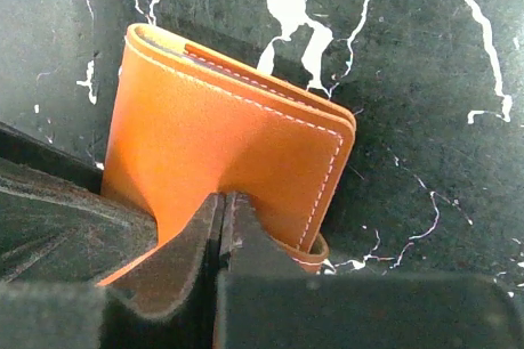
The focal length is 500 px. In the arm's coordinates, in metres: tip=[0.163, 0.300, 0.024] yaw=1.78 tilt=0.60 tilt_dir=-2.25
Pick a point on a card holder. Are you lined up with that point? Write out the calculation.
Card holder: pixel (220, 129)
Spot straight below the gripper: (250, 175)
Error right in the image ≈ -0.001 m
Error up in the image ≈ 0.023 m
Image right, in the arm's axes = (cos(yaw), sin(yaw)) = (cos(1.78), sin(1.78)) = (-0.208, 0.978)
Image up, in the arm's axes = (-sin(yaw), cos(yaw)) = (-0.978, -0.208)
Move = error right · image right + error up · image up = -0.001 · (-0.208, 0.978) + 0.023 · (-0.978, -0.208) = (-0.022, -0.006) m
Goal = tip + move = (0.163, 0.300) + (-0.022, -0.006) = (0.141, 0.294) m
Length of the move = √((-0.022)² + (-0.006)²) = 0.023 m
Lined up (within 0.02 m)? 0.023 ≥ 0.02, so no
